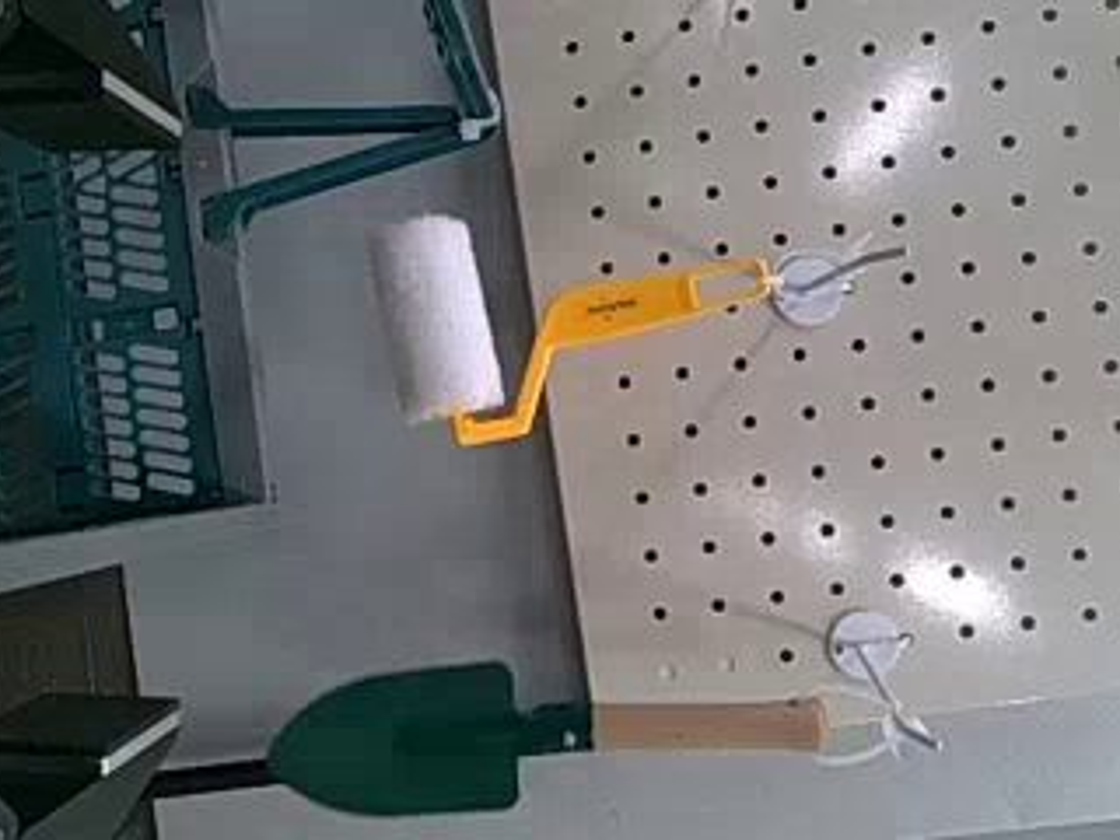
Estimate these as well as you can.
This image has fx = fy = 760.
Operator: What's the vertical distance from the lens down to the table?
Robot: around 16.2 inches
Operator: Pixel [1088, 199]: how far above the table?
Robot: around 1.3 inches
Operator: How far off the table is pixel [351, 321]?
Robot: around 0.0 inches
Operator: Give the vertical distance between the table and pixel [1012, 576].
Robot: around 1.2 inches
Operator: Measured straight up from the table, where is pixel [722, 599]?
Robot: around 1.2 inches
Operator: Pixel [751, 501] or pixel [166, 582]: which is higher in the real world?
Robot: pixel [751, 501]
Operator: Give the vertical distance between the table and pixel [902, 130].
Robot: around 1.3 inches
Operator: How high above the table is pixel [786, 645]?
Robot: around 1.2 inches
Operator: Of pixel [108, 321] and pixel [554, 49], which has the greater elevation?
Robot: pixel [108, 321]
